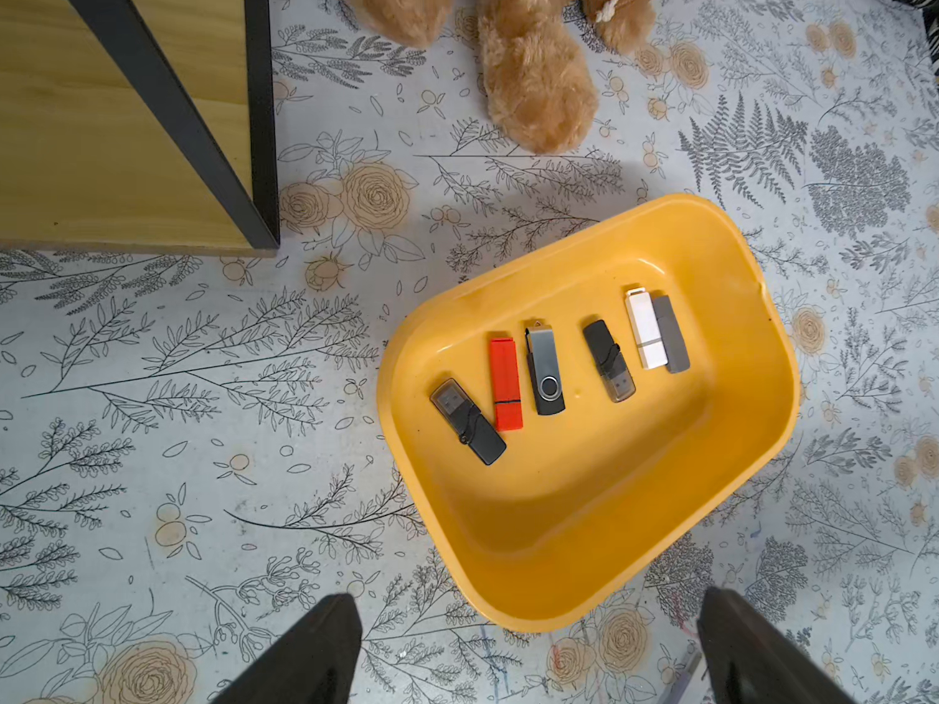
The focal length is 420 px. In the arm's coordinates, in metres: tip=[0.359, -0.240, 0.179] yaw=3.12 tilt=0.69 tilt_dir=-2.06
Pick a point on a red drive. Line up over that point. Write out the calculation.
Red drive: at (504, 367)
Spot straight below the gripper: (437, 516)
Gap right in the image ≈ 0.048 m
Gap up in the image ≈ 0.076 m
Image right, in the arm's axes = (cos(yaw), sin(yaw)) = (cos(3.12), sin(3.12)) = (-1.000, 0.022)
Image up, in the arm's axes = (-sin(yaw), cos(yaw)) = (-0.022, -1.000)
Move = gap right × image right + gap up × image up = 0.048 × (-1.000, 0.022) + 0.076 × (-0.022, -1.000) = (-0.050, -0.075) m
New position = tip + move = (0.359, -0.240) + (-0.050, -0.075) = (0.309, -0.315) m
Length of the move = √((-0.050)² + (-0.075)²) = 0.090 m
Lined up before the move (within 0.02 m)? 0.090 ≥ 0.02, so no
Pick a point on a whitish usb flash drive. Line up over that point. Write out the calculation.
Whitish usb flash drive: at (641, 313)
Spot straight below the gripper: (437, 516)
Gap right in the image ≈ 0.152 m
Gap up in the image ≈ 0.117 m
Image right, in the arm's axes = (cos(yaw), sin(yaw)) = (cos(3.12), sin(3.12)) = (-1.000, 0.022)
Image up, in the arm's axes = (-sin(yaw), cos(yaw)) = (-0.022, -1.000)
Move = gap right × image right + gap up × image up = 0.152 × (-1.000, 0.022) + 0.117 × (-0.022, -1.000) = (-0.155, -0.114) m
New position = tip + move = (0.359, -0.240) + (-0.155, -0.114) = (0.204, -0.354) m
Length of the move = √((-0.155)² + (-0.114)²) = 0.192 m
Lined up before the move (within 0.02 m)? 0.192 ≥ 0.02, so no
